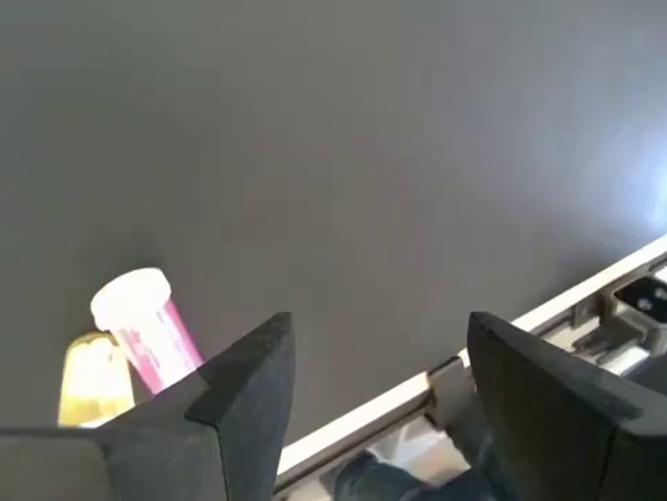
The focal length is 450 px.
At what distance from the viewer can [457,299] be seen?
0.852ft

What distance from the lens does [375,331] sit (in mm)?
239

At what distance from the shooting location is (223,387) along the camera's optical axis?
0.067m

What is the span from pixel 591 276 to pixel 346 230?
20.9 cm

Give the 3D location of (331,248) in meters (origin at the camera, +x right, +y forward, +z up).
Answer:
(-0.001, 0.206, 0.001)

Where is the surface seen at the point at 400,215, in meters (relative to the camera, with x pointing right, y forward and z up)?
(0.032, 0.217, 0.017)

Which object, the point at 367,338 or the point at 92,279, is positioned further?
the point at 367,338

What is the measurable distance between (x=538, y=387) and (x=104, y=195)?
0.145 metres

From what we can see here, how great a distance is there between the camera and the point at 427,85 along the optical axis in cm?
19.6

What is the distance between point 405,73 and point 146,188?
0.114m

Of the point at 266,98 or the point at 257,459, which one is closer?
the point at 257,459

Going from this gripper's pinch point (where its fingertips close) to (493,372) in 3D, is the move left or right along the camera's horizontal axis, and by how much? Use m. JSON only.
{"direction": "right", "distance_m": 0.020}

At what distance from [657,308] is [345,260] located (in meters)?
0.224

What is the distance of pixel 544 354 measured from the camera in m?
0.078

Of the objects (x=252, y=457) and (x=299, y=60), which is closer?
(x=252, y=457)

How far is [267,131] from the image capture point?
0.172 metres

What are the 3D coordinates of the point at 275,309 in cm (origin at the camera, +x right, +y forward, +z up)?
(-2.6, 20.4, -2.7)

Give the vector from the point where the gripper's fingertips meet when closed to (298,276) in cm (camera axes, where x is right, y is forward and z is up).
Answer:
(-2.7, 9.4, 0.9)

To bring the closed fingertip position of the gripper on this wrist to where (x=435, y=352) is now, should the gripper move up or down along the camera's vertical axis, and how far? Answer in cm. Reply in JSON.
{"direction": "down", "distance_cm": 4.1}

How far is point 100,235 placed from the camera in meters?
0.159

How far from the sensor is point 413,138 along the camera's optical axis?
8.02 inches

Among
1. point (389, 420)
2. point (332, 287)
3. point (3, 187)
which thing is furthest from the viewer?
point (389, 420)

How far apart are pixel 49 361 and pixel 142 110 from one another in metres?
0.099

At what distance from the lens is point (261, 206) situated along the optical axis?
0.183 metres

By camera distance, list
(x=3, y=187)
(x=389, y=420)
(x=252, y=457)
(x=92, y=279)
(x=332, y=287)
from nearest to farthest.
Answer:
(x=252, y=457) → (x=3, y=187) → (x=92, y=279) → (x=332, y=287) → (x=389, y=420)

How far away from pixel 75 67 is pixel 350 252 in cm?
12.8

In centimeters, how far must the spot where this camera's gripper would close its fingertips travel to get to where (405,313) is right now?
13.9
